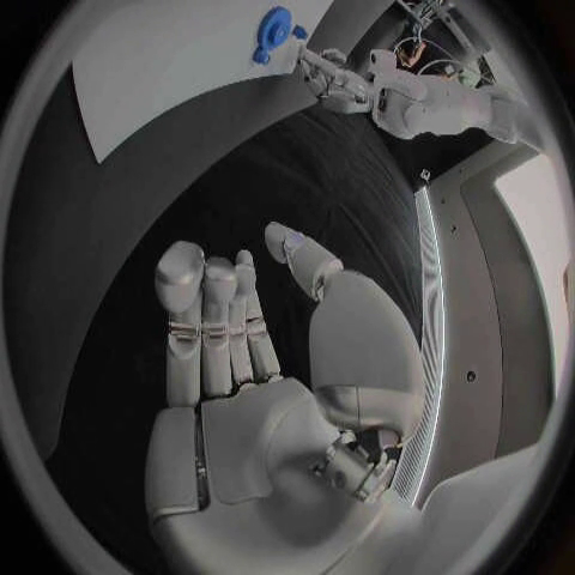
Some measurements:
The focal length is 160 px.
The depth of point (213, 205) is 551mm.
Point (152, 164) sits 143mm from the camera.
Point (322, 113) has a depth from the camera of 1113mm.
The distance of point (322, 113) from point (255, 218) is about 1245mm.
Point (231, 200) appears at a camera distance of 590mm.
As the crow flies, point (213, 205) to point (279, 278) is 342mm.
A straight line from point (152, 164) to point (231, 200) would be 473mm long.
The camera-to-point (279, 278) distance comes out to 617mm.
